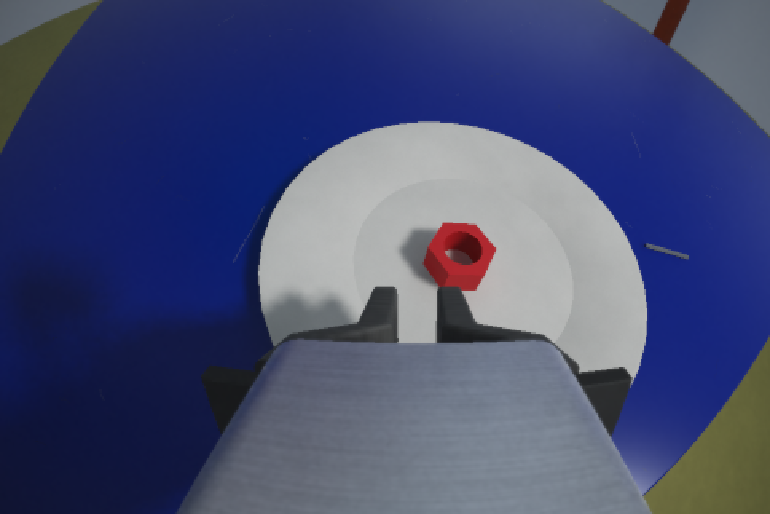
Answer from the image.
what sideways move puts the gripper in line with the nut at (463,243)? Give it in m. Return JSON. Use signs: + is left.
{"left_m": -0.025}
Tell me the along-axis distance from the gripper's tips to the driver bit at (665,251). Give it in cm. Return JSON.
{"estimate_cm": 10.9}
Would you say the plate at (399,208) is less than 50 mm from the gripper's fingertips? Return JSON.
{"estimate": false}
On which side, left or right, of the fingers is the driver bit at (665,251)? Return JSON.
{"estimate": "right"}
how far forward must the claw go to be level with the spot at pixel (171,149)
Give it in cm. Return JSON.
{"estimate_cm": 12.0}
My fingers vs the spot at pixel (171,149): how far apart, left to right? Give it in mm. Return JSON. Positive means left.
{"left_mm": 185}
